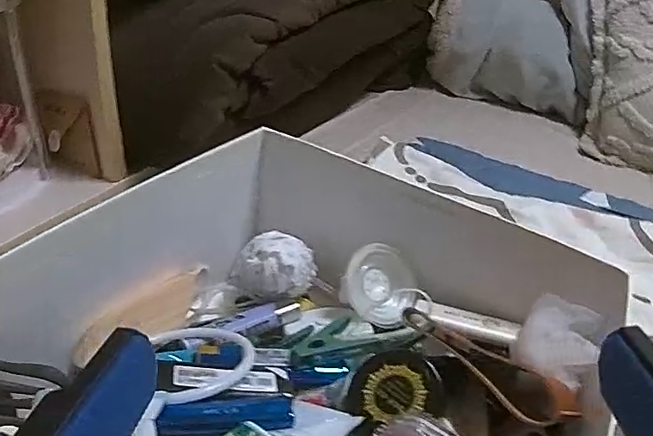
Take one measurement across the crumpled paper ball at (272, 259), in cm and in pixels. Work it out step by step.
Physical span ≈ 4.5 cm
Edge pixels: (272, 230), (272, 301)
Apparent span = 301 − 230 = 71 px
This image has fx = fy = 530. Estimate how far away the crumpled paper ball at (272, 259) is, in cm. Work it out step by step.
Distance from the camera = focal length × physical span ÷ apparent span = 530 × 4.5 ÷ 71 = 33.6 cm
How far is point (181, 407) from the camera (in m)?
0.21
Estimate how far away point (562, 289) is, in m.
0.29
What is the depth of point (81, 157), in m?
0.50
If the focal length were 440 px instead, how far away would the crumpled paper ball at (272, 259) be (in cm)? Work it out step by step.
Distance from the camera = focal length × physical span ÷ apparent span = 440 × 4.5 ÷ 71 = 27.9 cm
